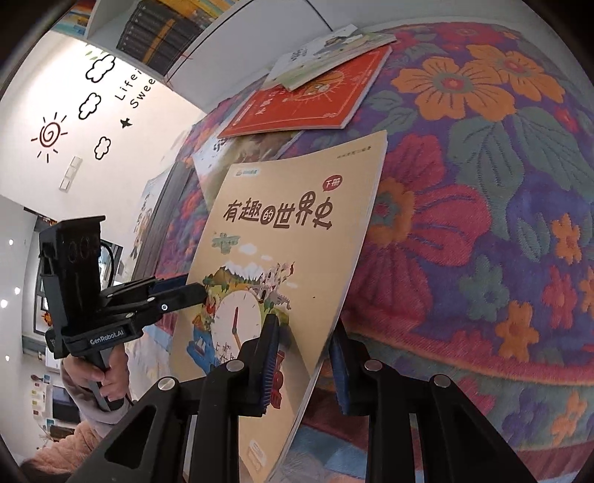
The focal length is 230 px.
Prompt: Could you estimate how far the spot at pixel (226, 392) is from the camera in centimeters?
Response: Roughly 6.2 centimeters

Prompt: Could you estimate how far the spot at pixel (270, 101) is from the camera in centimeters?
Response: Roughly 24.9 centimeters

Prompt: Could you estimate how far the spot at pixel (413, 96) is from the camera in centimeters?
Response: Roughly 13.2 centimeters

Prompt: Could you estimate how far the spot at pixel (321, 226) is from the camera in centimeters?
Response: Roughly 12.9 centimeters

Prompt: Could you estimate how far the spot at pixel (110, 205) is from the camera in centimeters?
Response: Roughly 114.3 centimeters

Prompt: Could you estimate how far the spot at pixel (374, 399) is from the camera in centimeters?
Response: Roughly 6.4 centimeters

